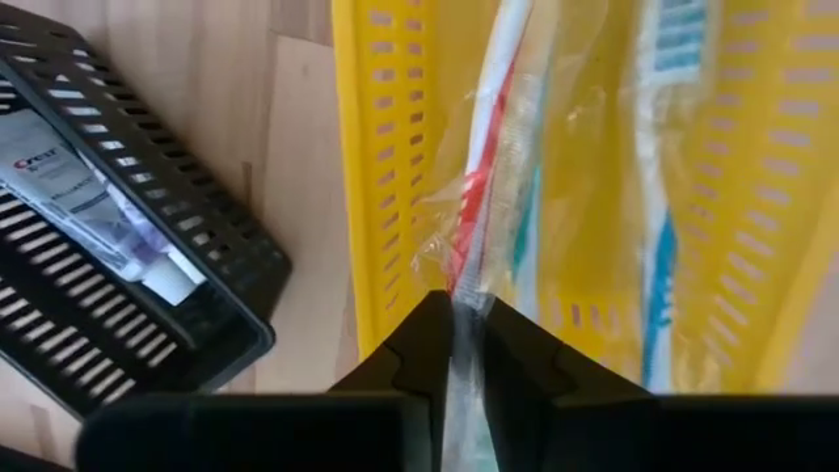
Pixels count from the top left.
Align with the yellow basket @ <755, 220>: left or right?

The answer is right.

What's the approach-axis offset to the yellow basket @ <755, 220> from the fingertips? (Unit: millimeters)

I'd say 10 mm.

